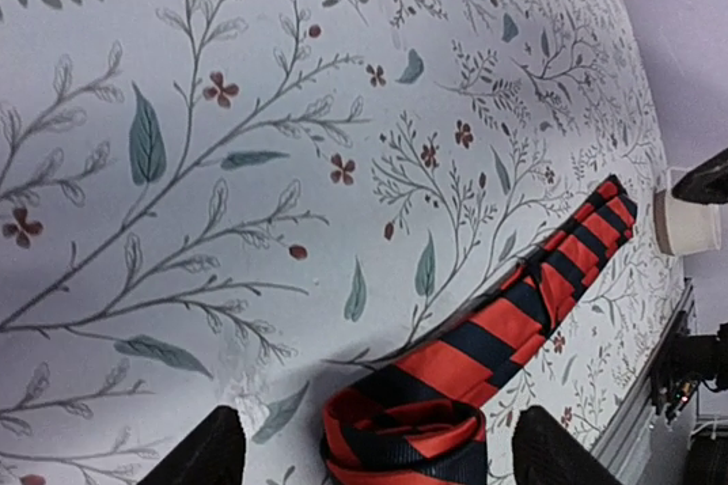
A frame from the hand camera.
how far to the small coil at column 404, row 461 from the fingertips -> 0.061 meters.
